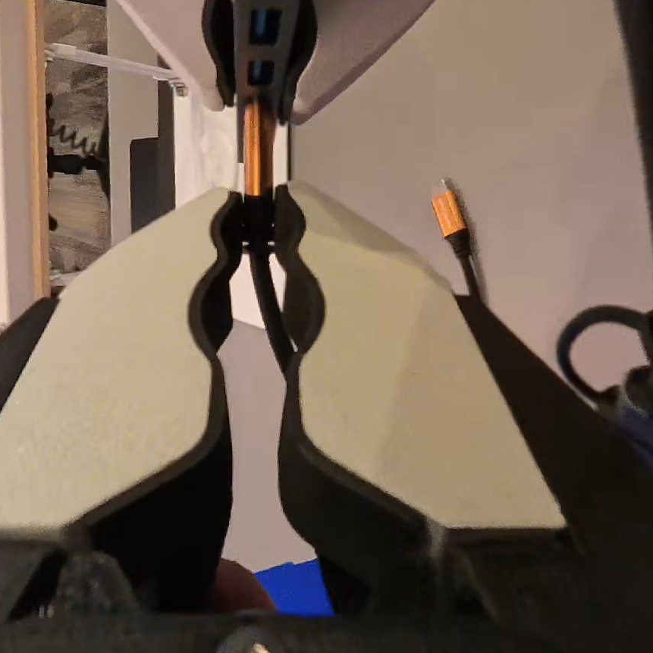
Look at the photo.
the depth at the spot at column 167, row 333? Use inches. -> 3.4 inches.
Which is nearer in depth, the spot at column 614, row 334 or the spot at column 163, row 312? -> The spot at column 163, row 312.
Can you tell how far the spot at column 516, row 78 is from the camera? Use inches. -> 10.4 inches.
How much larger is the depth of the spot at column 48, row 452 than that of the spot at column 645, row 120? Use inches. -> 0.9 inches.
